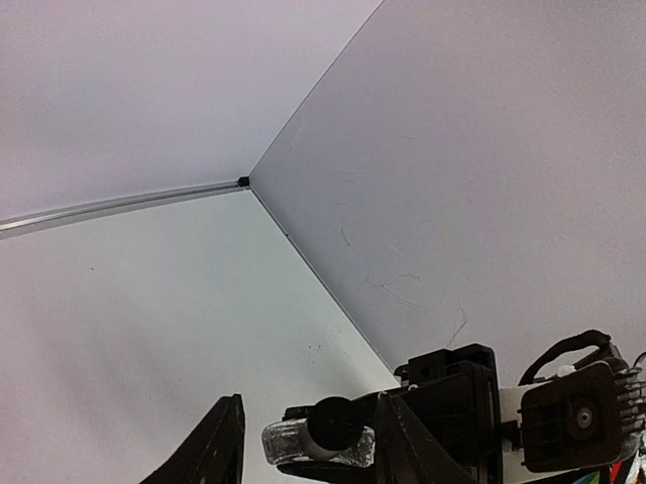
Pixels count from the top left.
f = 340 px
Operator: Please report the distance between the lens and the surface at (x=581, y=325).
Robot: Its depth is about 52.2 cm.
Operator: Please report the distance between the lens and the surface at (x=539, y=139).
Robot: Its depth is about 51.8 cm.
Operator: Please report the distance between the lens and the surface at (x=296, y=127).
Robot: Its depth is about 80.9 cm.
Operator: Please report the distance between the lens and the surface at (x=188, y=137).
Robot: Its depth is about 62.6 cm.
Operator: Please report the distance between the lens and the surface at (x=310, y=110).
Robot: Its depth is about 77.8 cm.
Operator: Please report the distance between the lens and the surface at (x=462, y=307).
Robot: Its depth is about 66.4 cm.
